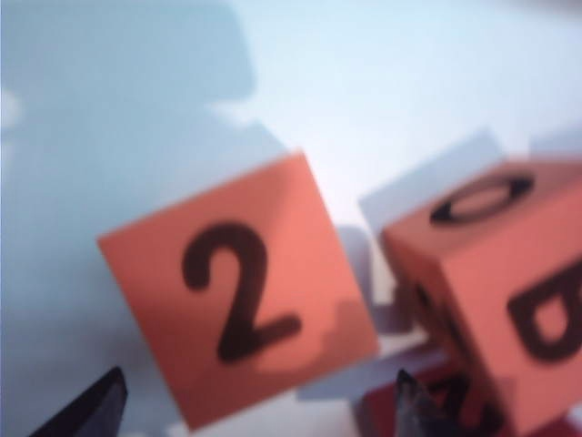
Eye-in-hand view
<question>how much do i slide the jaws over and up or down so they're lined up on the orange block at pixel x=235, y=278
Answer in cm. Count right and up as positive.</question>
<answer>-0.6, +2.1</answer>
